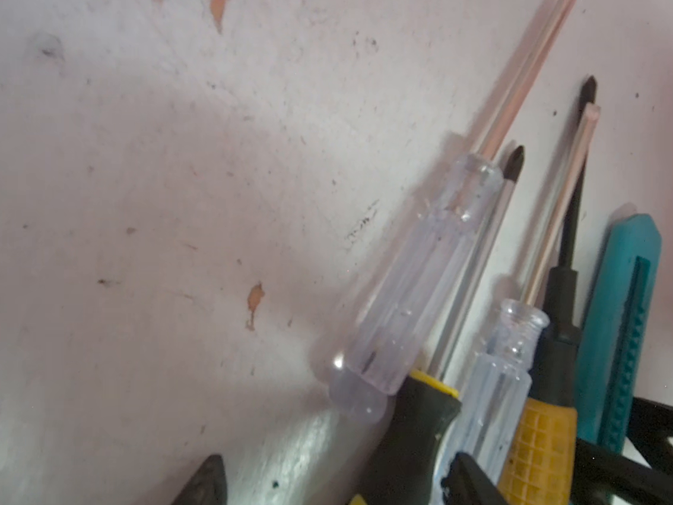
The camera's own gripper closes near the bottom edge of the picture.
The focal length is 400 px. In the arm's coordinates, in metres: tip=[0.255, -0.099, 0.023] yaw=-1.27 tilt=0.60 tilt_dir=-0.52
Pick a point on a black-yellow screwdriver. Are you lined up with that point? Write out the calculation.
Black-yellow screwdriver: pixel (413, 435)
Spot straight below the gripper: (303, 450)
Gap right in the image ≈ 0.027 m
Gap up in the image ≈ 0.004 m
Image right, in the arm's axes = (cos(yaw), sin(yaw)) = (cos(-1.27), sin(-1.27)) = (0.296, -0.955)
Image up, in the arm's axes = (-sin(yaw), cos(yaw)) = (0.955, 0.296)
Move = gap right × image right + gap up × image up = 0.027 × (0.296, -0.955) + 0.004 × (0.955, 0.296) = (0.012, -0.025) m
New position = tip + move = (0.255, -0.099) + (0.012, -0.025) = (0.267, -0.124) m
Length of the move = √(0.012² + (-0.025)²) = 0.028 m
Lined up (within 0.02 m)? 0.028 ≥ 0.02, so no
